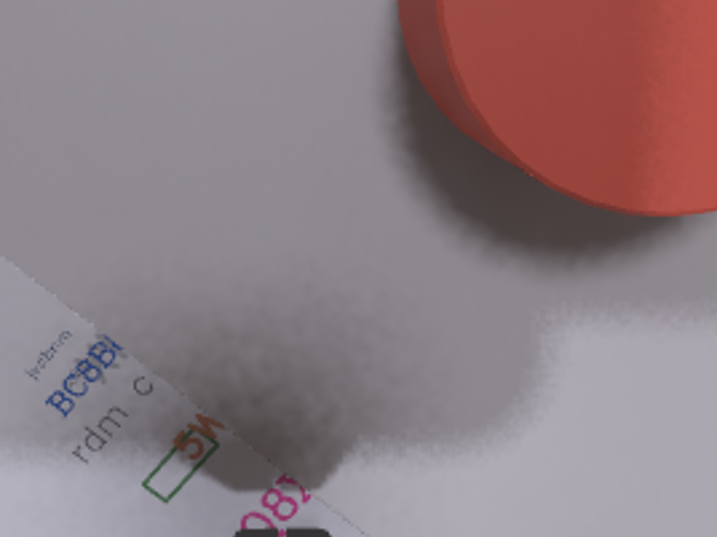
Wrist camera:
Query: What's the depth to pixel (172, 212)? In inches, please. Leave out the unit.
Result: 4.6
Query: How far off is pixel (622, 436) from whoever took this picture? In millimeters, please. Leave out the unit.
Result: 131
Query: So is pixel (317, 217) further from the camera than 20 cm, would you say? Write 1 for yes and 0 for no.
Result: 0
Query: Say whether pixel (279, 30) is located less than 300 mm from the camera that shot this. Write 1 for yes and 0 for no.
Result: 1
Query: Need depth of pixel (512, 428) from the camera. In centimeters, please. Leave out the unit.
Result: 12.9
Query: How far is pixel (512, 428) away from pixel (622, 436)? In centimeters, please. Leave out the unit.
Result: 1.5
